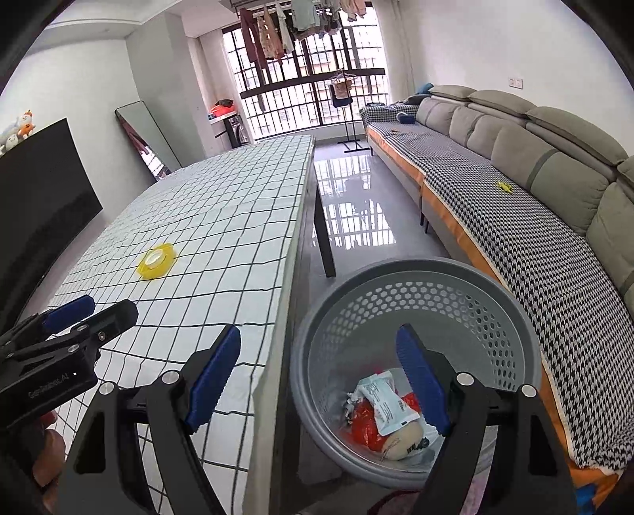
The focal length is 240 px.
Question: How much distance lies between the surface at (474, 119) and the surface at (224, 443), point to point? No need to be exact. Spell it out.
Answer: two hundred eight centimetres

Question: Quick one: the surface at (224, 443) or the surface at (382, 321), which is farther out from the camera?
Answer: the surface at (382, 321)

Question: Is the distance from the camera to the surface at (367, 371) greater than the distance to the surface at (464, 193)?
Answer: nope

